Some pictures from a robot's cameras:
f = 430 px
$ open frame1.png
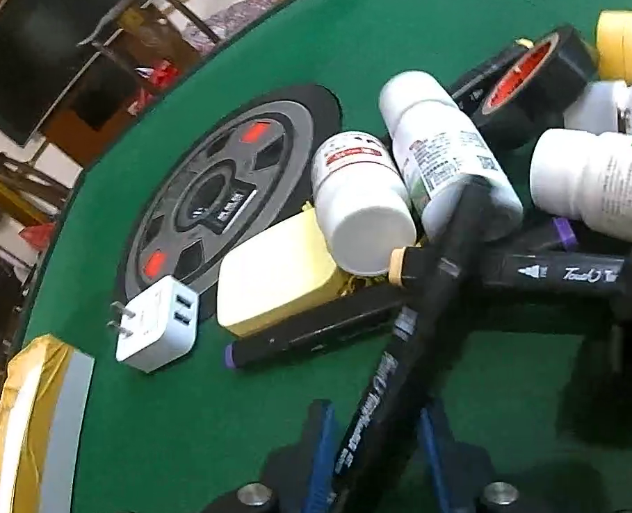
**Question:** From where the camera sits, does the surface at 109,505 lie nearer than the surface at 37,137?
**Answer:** Yes.

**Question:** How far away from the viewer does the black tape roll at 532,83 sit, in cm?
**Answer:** About 12.5 cm.

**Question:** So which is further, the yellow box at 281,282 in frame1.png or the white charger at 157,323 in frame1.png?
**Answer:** The white charger.

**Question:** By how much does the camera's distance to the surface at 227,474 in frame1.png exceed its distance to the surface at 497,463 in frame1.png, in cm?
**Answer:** About 5.7 cm.

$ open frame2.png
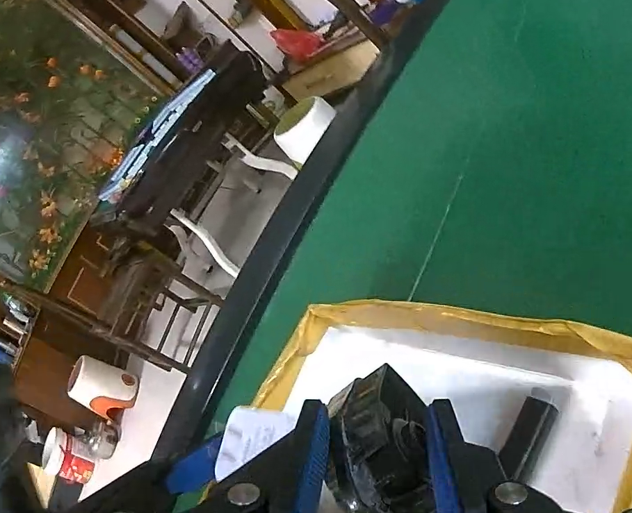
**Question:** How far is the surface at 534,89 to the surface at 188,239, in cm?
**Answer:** About 229.5 cm.

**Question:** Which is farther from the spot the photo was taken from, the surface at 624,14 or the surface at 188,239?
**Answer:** The surface at 188,239.

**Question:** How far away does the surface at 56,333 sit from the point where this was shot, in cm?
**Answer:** About 223.8 cm.

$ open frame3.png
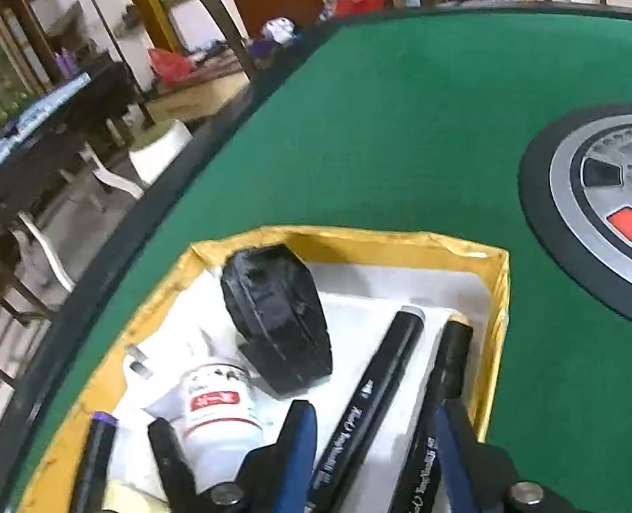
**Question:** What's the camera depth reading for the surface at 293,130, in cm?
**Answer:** About 39.1 cm.

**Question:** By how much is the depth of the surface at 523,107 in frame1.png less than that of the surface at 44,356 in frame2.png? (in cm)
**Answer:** 204.6 cm.

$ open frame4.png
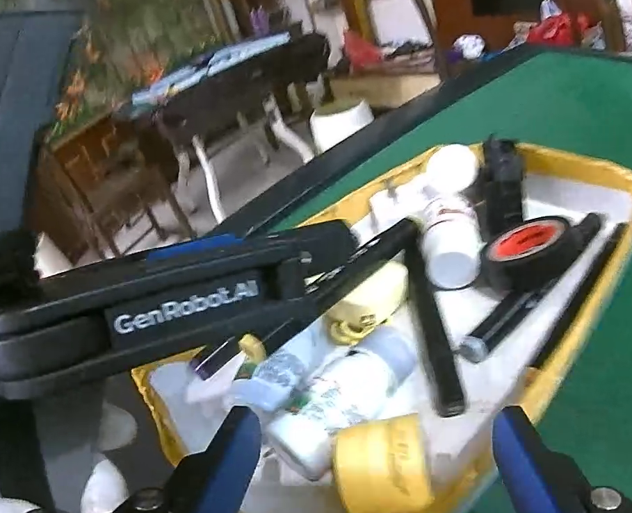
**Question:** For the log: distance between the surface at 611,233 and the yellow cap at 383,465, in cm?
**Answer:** About 21.0 cm.

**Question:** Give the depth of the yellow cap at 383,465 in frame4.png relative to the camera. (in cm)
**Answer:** About 13.4 cm.

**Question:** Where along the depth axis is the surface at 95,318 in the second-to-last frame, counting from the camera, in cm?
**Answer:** About 30.1 cm.

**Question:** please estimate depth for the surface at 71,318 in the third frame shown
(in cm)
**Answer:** About 31.0 cm.

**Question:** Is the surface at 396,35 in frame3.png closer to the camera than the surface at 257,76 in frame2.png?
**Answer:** Yes.

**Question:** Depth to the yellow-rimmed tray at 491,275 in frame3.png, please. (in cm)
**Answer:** About 16.6 cm.

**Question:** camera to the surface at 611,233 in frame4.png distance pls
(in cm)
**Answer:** About 22.7 cm.

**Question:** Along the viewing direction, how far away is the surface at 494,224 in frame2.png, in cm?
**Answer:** About 22.2 cm.

